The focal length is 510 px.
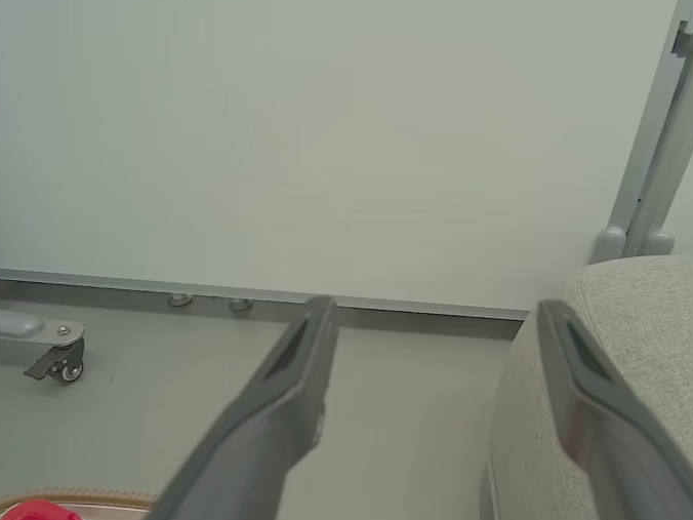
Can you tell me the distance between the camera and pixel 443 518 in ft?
1.85

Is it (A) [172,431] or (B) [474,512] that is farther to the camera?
(A) [172,431]

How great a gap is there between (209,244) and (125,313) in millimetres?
232

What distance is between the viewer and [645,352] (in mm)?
311

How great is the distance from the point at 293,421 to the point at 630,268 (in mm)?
397

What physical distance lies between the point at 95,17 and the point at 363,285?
48.0cm

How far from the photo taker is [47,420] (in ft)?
2.34

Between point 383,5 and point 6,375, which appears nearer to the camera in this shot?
point 383,5

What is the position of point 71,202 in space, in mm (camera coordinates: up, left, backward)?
(82, 392, -781)

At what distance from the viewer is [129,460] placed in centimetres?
65.6

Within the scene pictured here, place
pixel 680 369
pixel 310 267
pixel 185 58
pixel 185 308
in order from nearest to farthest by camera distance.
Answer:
pixel 680 369 < pixel 185 58 < pixel 310 267 < pixel 185 308

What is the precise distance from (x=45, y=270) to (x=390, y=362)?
1.848 ft

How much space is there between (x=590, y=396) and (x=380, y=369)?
0.71 m

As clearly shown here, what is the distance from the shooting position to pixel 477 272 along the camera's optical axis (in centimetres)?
74.1

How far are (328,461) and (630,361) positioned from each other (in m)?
0.43

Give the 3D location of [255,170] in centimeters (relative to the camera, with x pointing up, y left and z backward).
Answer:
(12.0, 12.0, -70.8)

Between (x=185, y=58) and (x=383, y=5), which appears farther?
(x=185, y=58)

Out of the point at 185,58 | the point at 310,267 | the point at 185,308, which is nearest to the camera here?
the point at 185,58

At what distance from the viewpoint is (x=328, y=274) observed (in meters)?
0.78

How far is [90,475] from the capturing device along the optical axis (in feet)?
2.10

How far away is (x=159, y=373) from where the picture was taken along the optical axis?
78.1cm

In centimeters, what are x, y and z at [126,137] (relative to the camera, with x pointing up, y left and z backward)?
(16.0, 28.7, -71.1)

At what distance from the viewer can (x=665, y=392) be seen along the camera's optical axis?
0.28 m
